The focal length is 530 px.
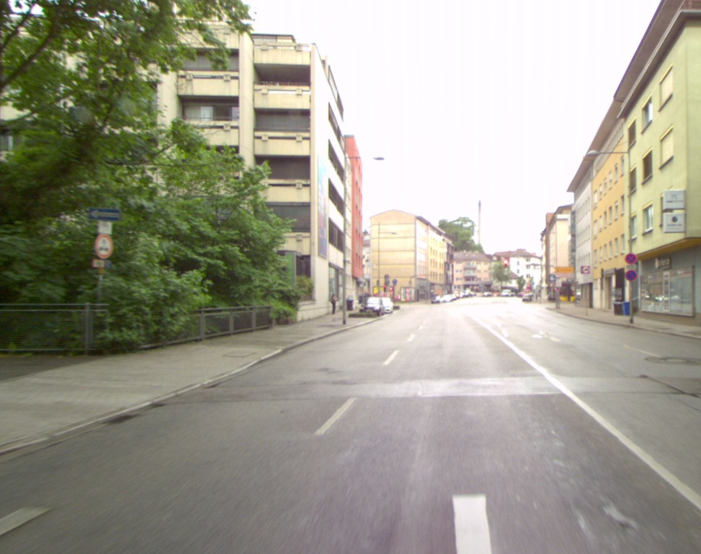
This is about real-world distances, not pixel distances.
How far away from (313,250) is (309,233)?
1.16m

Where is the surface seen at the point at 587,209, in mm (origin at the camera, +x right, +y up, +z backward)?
(26227, 7474, -54253)

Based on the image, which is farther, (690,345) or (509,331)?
(509,331)

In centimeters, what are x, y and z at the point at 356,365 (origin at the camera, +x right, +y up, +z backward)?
(27, -216, -1296)

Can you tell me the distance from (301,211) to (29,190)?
836 inches

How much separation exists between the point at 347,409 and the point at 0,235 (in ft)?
38.8

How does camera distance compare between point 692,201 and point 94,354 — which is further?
point 692,201

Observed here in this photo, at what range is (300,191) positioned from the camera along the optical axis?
118ft

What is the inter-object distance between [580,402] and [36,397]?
9.01 meters

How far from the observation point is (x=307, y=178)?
120 feet

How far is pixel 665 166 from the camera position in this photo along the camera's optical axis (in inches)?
907

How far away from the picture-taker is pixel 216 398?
976 centimetres

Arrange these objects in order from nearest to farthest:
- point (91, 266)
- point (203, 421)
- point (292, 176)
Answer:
point (203, 421) < point (91, 266) < point (292, 176)

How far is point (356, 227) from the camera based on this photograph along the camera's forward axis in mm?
59020

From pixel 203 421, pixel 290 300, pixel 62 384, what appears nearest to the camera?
pixel 203 421

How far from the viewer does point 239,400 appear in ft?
31.1

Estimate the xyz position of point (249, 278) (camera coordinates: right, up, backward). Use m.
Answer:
(-3.96, -0.08, -23.62)

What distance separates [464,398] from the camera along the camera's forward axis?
26.5ft

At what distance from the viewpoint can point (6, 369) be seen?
41.5 ft

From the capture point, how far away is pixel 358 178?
196 feet

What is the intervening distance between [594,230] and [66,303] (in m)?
47.8

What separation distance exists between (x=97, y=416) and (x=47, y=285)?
1018 centimetres

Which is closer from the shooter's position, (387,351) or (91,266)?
(387,351)
